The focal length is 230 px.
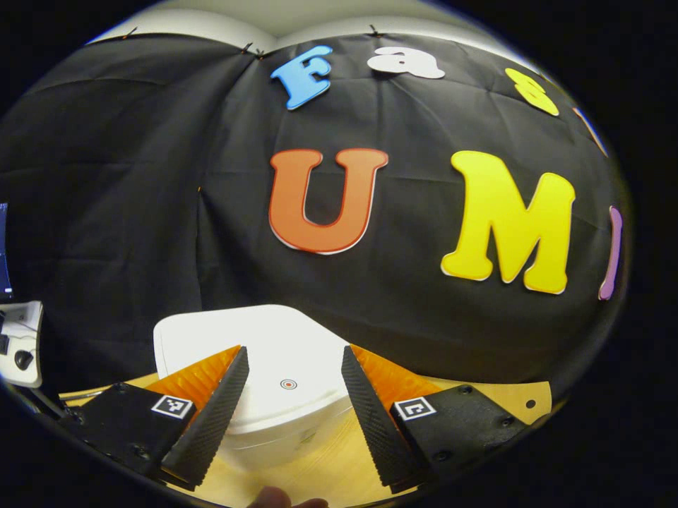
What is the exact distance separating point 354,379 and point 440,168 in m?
0.452

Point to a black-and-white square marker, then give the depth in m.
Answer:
(171, 406), 0.048 m

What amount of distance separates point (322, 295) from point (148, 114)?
82.3cm

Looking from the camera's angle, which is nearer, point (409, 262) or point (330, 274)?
point (409, 262)

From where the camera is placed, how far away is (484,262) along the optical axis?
1.246 feet

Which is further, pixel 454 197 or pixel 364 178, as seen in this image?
pixel 364 178

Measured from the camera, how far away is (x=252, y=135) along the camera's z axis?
1.844ft

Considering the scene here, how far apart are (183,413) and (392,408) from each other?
81 millimetres

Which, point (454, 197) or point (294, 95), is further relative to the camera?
point (294, 95)

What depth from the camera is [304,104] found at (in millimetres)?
519

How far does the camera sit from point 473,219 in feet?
1.259

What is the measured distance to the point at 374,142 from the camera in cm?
45.5

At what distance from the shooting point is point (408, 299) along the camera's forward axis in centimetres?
44.3

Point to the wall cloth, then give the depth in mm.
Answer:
[134, 176], 418 mm

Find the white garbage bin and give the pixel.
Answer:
(275, 395)

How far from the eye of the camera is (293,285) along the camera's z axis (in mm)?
536

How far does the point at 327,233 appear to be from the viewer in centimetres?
49.6

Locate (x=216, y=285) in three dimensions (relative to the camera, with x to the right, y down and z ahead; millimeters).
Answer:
(-395, 117, 648)

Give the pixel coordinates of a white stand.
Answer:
(17, 339)

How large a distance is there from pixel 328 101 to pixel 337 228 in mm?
419

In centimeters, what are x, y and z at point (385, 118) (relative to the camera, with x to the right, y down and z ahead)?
(12.6, -36.4, 44.4)
